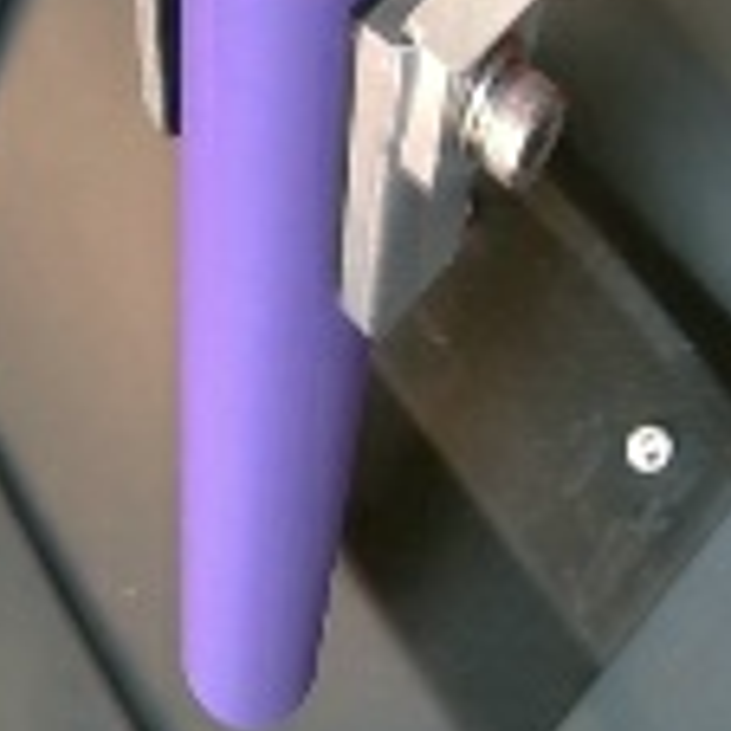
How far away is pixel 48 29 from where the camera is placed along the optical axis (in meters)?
0.39

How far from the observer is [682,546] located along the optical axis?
282 mm

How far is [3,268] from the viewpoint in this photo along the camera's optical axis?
407mm

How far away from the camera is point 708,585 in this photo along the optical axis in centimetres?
28.7

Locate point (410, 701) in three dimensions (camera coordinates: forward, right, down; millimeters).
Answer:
(332, 14, 82)

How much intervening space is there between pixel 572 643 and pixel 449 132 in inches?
8.10

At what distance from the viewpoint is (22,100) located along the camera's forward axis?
0.40m

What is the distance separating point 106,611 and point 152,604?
2.3cm

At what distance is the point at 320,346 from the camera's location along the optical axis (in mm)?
157

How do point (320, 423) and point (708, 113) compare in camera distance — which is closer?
point (320, 423)

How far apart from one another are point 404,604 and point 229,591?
10.2 cm

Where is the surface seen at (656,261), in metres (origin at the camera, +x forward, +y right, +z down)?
(0.273, 0.075, -0.020)

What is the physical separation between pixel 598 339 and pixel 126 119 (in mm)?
186

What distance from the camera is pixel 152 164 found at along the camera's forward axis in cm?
36.7

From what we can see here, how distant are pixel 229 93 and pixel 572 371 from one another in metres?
0.18

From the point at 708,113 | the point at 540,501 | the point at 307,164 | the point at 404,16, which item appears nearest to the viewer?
the point at 404,16

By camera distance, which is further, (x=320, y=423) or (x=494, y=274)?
(x=494, y=274)

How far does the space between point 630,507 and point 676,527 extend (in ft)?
0.04

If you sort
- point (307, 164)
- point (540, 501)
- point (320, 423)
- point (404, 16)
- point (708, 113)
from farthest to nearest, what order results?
point (540, 501)
point (708, 113)
point (320, 423)
point (307, 164)
point (404, 16)

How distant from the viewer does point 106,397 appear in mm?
385

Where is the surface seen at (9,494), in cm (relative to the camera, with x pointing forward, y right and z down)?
(41.3, -15.1, 4.1)

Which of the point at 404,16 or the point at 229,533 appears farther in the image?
the point at 229,533

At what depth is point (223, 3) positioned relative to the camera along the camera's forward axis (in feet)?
0.41
